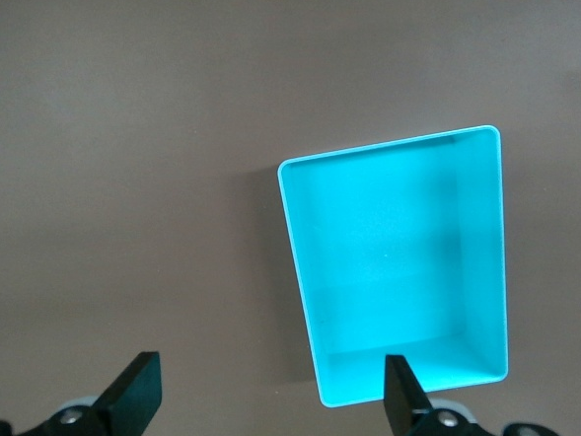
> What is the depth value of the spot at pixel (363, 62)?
About 48.2 centimetres
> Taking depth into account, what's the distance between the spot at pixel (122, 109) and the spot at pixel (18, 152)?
About 15.4 centimetres
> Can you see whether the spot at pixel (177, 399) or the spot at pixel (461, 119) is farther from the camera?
The spot at pixel (177, 399)
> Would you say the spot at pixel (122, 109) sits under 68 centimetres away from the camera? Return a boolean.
True
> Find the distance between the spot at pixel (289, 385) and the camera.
About 58.6 centimetres
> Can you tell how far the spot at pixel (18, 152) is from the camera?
About 51.3 centimetres
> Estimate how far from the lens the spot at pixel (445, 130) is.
About 49.8 centimetres
